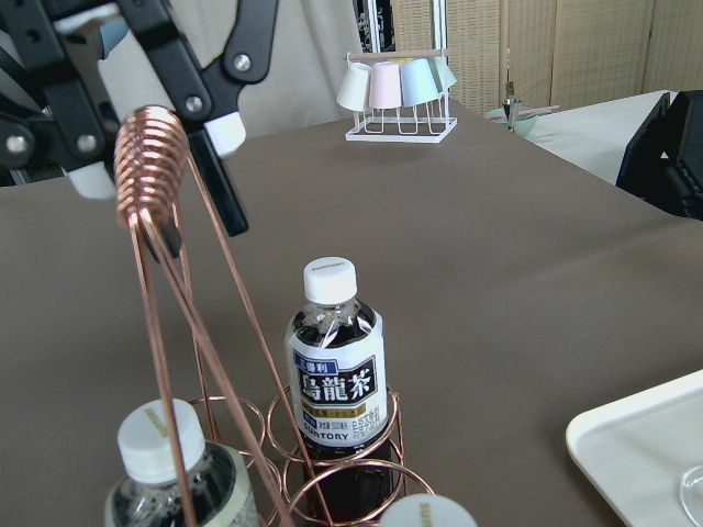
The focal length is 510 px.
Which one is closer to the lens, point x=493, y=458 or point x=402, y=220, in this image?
point x=493, y=458
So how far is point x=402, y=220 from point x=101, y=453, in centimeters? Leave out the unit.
51.5
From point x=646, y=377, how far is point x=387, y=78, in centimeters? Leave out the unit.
77.7
